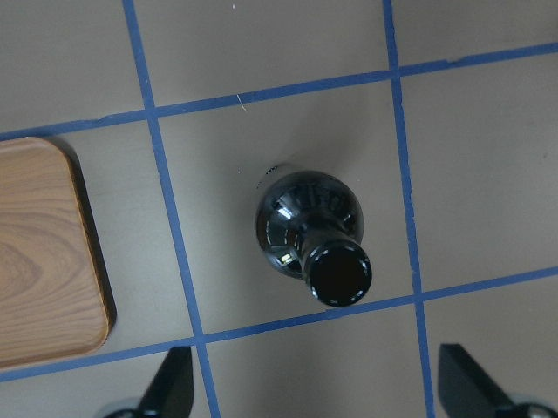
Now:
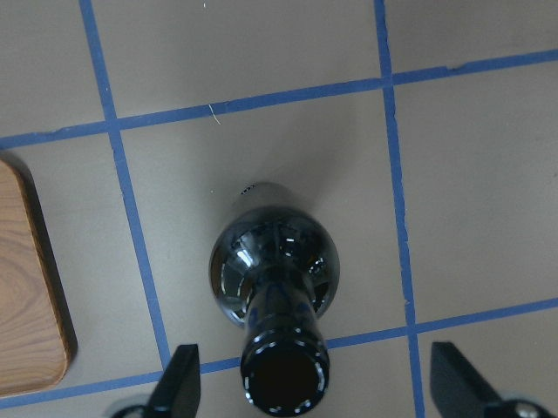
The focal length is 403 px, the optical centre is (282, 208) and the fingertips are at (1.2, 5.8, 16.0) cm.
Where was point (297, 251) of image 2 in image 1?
[330, 204]
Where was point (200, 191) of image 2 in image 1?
[228, 172]
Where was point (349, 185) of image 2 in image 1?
[361, 166]
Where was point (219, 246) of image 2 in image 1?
[262, 208]
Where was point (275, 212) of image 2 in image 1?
[308, 176]
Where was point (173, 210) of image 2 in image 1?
[204, 189]
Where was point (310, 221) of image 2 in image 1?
[339, 182]
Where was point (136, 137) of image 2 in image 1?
[172, 123]
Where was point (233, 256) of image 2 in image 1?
[275, 213]
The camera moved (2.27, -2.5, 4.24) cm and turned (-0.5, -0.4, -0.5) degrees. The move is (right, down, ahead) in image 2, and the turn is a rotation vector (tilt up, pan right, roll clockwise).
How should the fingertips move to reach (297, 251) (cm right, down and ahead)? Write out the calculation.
In image 1: (330, 204)
Lens distortion: small
Without the rotation = (330, 204) rotated by (0.5, 0.4, 0.5) degrees = (333, 201)
Parallax in y = 201 - 251 = -50 px
Pixels from centre = 201 - 208 = -7 px
Depth = (focal length · move down - pixels from centre · move ahead) / parallax = (403 · (-2.5) - (-7) · 4.24) / (-50) = (-1007.5 - (-29.68)) / (-50) = -977.82 / (-50) = 19.6 cm
Right of the camera = (x - centre x) · depth / focal length = (297 - 282) · 19.6 / 403 = 0.7 cm
Down from the camera = (y - centre y) · depth / focal length = (251 - 208) · 19.6 / 403 = 2.1 cm
From the fingertips = (right, down, depth) - fingertips = (0.7, 2.1, 19.6) - (1.2, 5.8, 16.0) = (-0.5, -3.7, 3.6) cm
Is that point where the fingertips would close? no
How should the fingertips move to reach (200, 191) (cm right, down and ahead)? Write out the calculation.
In image 1: (228, 172)
Lens distortion: small
Without the rotation = (228, 172) rotated by (0.5, 0.4, 0.5) degrees = (231, 168)
Parallax in x = 231 - 200 = 31 px
Pixels from centre = 231 - 282 = -51 px
Depth = (focal length · move right - pixels from centre · move ahead) / parallax = (403 · 2.27 - (-51) · 4.24) / 31 = (914.81 - (-216.24)) / 31 = 1131.05 / 31 = 36.5 cm
Right of the camera = (x - centre x) · depth / focal length = (200 - 282) · 36.5 / 403 = -7.4 cm
Down from the camera = (y - centre y) · depth / focal length = (191 - 208) · 36.5 / 403 = -1.5 cm
From the fingertips = (right, down, depth) - fingertips = (-7.4, -1.5, 36.5) - (1.2, 5.8, 16.0) = (-8.6, -7.3, 20.5) cm
Is that point where the fingertips would close? no
